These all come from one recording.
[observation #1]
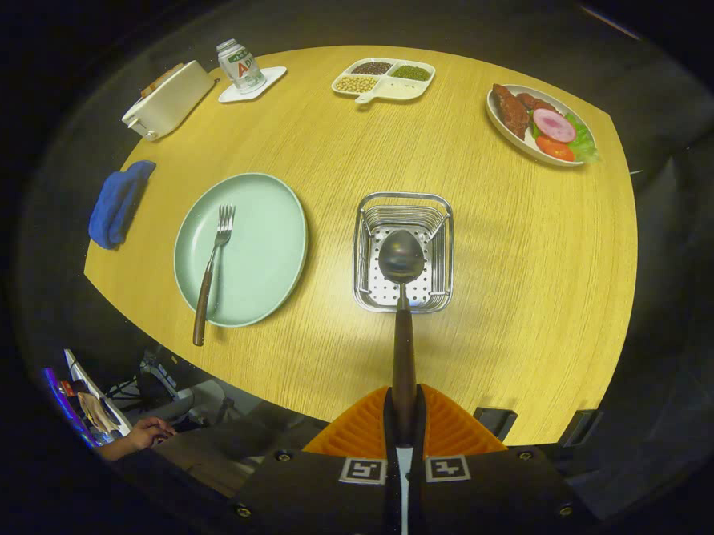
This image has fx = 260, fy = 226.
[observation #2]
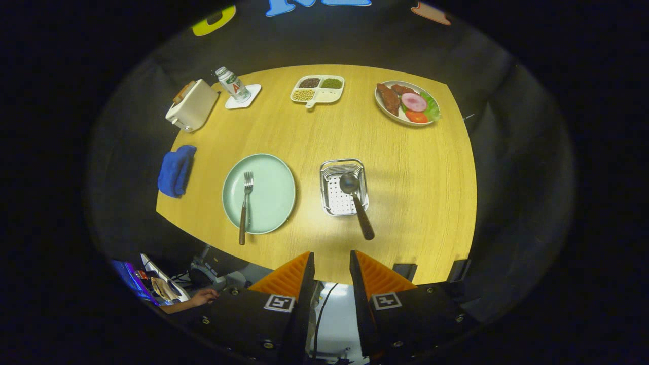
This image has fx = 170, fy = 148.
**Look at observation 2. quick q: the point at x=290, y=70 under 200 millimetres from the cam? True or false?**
False.

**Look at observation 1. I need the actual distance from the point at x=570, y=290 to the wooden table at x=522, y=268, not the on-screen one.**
77 millimetres.

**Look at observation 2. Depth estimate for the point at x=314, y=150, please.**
393 millimetres.

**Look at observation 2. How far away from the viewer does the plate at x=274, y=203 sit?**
373 millimetres.

